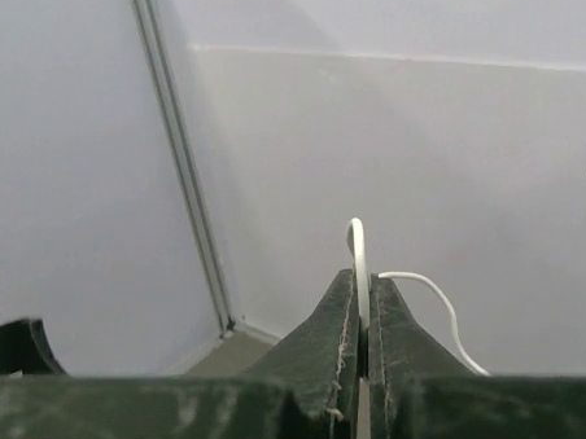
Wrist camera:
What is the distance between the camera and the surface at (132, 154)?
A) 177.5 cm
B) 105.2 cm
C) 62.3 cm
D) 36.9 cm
B

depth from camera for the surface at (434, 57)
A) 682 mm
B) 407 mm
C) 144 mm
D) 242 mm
A

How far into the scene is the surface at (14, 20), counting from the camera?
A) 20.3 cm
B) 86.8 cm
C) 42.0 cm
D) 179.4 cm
B

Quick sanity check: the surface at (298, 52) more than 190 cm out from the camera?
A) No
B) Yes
A

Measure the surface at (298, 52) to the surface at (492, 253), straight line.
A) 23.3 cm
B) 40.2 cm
B

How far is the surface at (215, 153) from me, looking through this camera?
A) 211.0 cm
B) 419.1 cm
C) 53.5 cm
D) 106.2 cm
D

